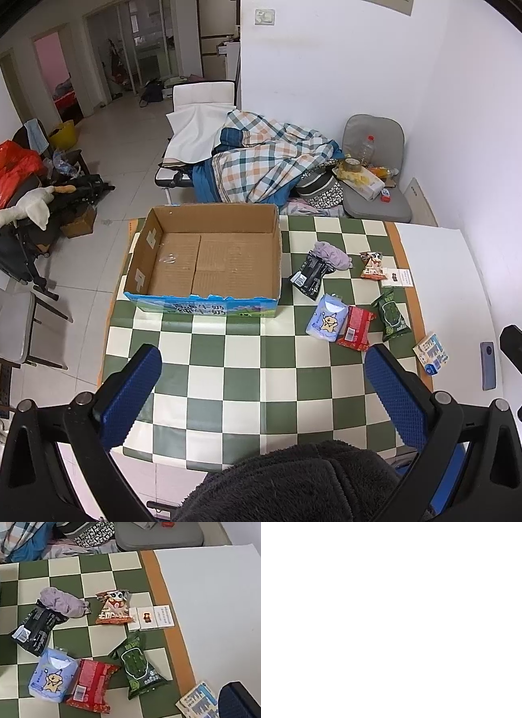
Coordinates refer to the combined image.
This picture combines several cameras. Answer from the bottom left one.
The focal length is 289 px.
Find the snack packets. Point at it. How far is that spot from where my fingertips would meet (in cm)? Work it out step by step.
Where the fingertips would meet: at (99, 681), depth: about 12.9 cm
Snack packets: at (90, 687), depth: about 52.2 cm
Forward = object depth - fingertip depth = 52.2 - 12.9 = 39.3 cm
Right of the fingertips: about -1.5 cm
Down from the fingertips: about 12.3 cm
Straight-line distance = sqrt(forward^2 + right^2 + down^2) = sqrt(39.3^2 + (-1.5)^2 + 12.3^2) = 41.2 cm
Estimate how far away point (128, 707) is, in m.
0.528
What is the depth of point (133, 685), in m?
0.523
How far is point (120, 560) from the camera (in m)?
0.736
